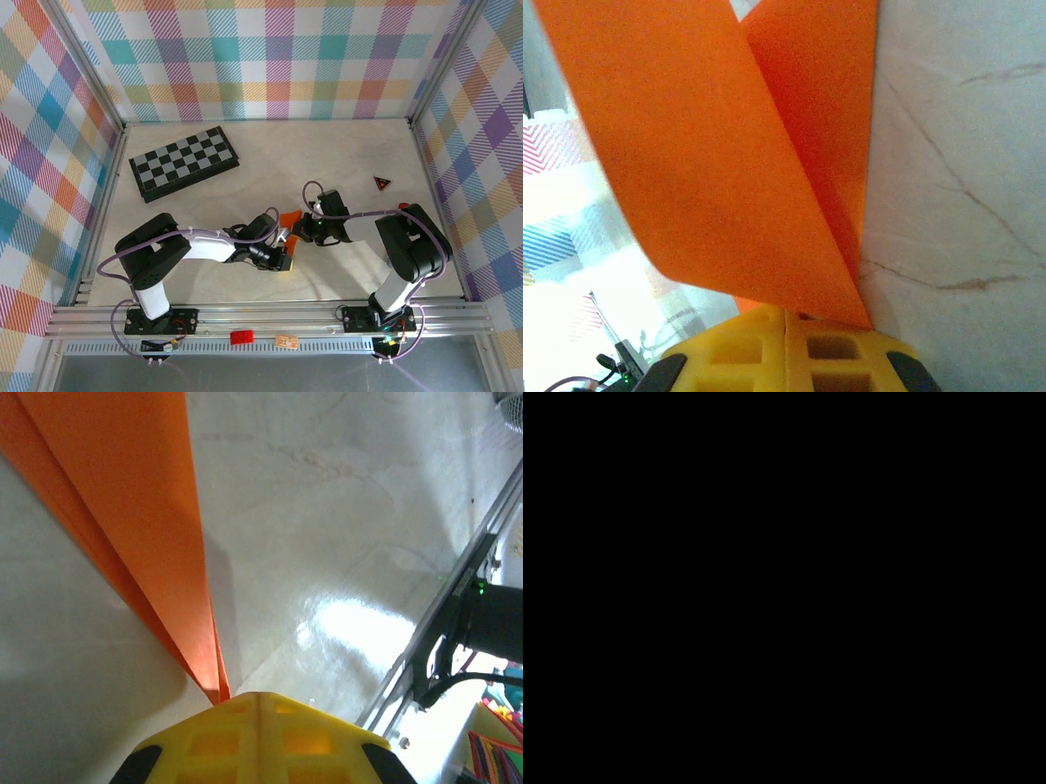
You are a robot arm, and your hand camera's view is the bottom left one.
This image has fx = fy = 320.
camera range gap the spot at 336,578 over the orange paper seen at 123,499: 0.068 meters
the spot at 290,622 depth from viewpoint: 0.113 meters
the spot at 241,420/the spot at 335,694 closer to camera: The spot at 241,420
